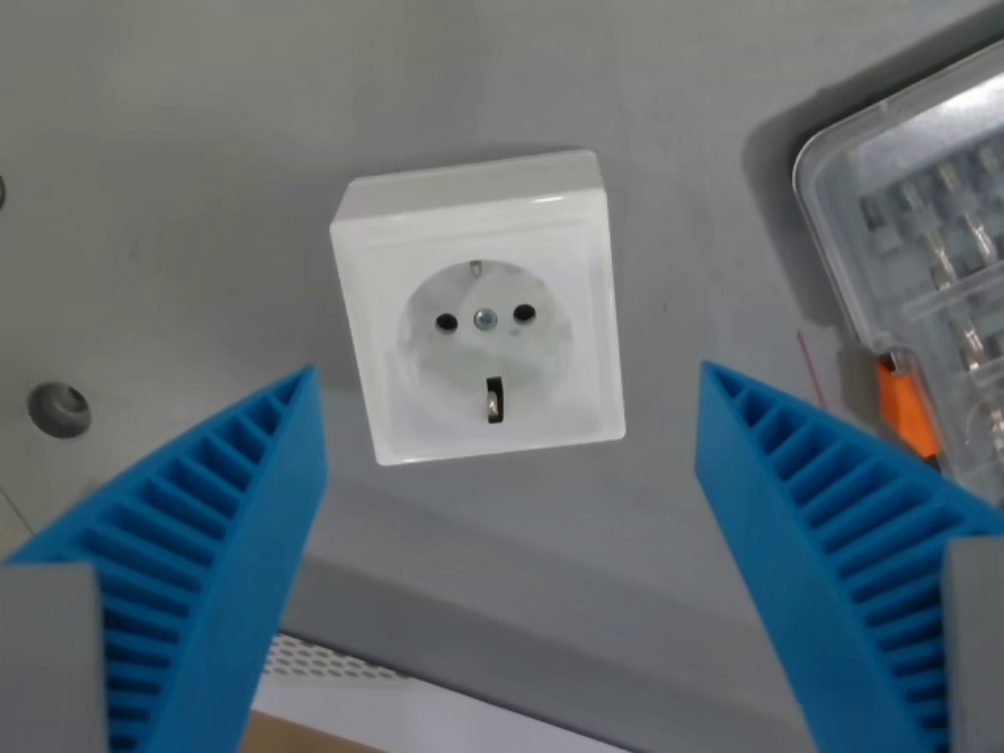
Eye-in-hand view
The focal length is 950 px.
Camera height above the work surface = 24.9 centimetres
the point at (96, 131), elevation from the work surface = 0.0 centimetres
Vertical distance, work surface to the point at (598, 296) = 4.9 centimetres
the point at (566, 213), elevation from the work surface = 4.7 centimetres
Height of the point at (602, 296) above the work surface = 4.9 centimetres
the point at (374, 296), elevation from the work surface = 4.8 centimetres
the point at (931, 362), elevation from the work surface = 1.9 centimetres
